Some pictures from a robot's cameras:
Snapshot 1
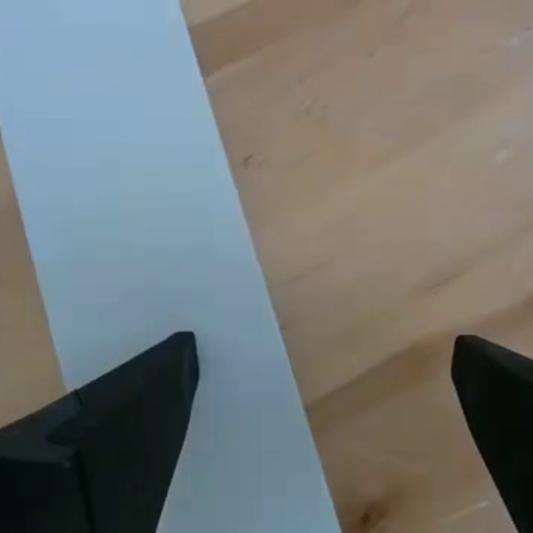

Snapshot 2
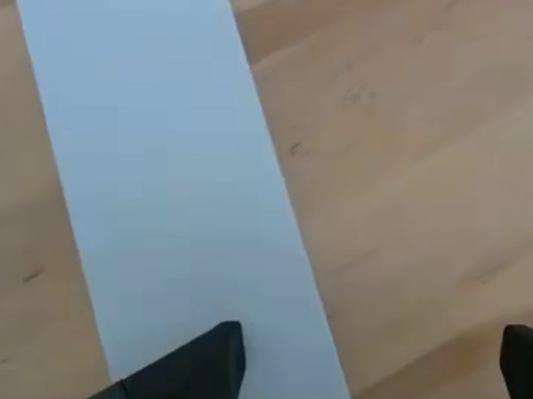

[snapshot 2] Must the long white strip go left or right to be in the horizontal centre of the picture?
right
